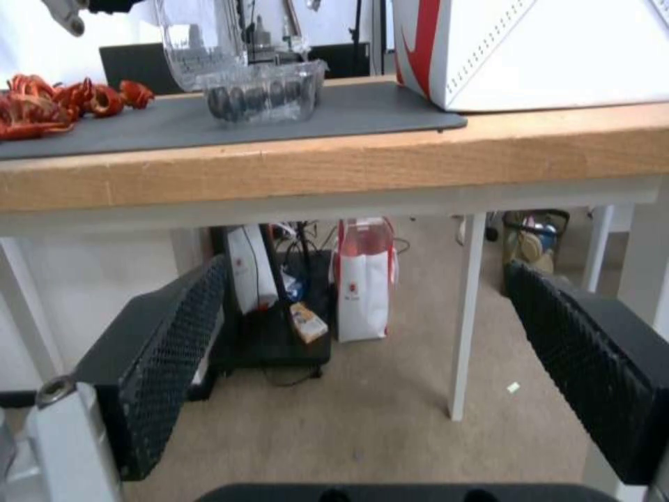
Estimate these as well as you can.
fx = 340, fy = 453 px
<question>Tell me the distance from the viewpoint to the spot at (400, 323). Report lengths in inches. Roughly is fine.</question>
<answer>54 inches</answer>
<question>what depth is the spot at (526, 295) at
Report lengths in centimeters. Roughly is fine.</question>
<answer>11 centimeters</answer>
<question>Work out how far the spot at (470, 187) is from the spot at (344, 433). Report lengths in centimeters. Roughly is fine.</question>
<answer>90 centimeters</answer>
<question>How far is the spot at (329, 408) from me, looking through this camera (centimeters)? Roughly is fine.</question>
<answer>107 centimeters</answer>
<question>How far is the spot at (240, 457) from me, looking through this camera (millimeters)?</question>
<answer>963 millimeters</answer>
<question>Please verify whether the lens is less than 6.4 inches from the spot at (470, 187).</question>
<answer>no</answer>
